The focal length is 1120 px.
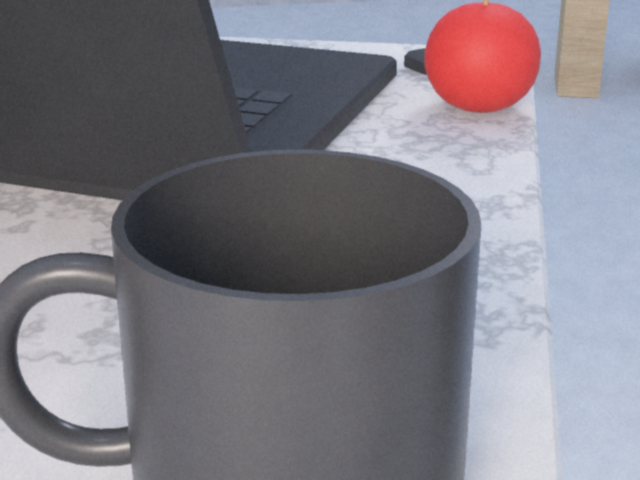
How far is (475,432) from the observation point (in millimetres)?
335

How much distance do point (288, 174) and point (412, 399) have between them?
84 mm

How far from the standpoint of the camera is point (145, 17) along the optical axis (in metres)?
0.401

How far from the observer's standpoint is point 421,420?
0.828 feet

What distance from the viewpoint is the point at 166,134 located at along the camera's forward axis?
1.476 ft

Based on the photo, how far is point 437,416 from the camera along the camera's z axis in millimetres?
257

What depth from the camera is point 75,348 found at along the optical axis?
0.380m

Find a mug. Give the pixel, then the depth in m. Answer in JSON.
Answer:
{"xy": [268, 352], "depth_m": 0.233}

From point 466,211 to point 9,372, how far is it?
120 millimetres

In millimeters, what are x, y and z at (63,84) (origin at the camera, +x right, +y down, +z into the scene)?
(-102, -62, 445)

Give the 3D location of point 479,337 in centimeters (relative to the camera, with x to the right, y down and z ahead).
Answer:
(5.5, 3.4, 38.6)

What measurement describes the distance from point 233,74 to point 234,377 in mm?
409

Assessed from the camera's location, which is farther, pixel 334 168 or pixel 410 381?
pixel 334 168

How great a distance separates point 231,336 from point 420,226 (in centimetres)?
8.1

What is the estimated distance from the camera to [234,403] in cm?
24.0

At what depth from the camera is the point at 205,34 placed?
1.308ft
